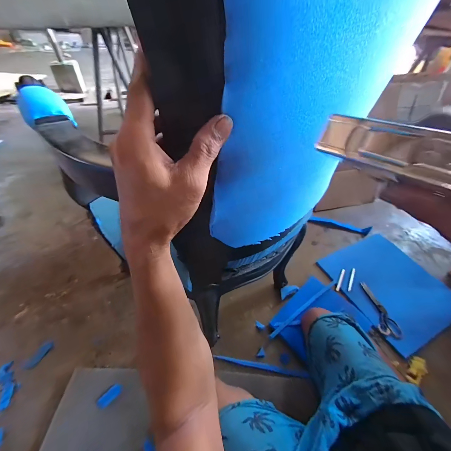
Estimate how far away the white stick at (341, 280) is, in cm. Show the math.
Opposite edges: (344, 269), (337, 291)
Real size across the line of sight ≈ 9.9 cm
Size in pixels = sqrt((344 - 337)^2 + (291 - 269)^2) = 23 px
Focal length ≈ 220 px
Distance from the camera = focal length * real size / size in pixels = 220 * 9.9 / 23 = 94.7 cm
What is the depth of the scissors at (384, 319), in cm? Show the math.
Opposite edges: (359, 284), (401, 338)
Real size across the line of sight ≈ 26.3 cm
Size in pixels = sqrt((401 - 359)^2 + (338 - 284)^2) = 68 px
Distance from the camera = focal length * real size / size in pixels = 220 * 26.3 / 68 = 85.1 cm
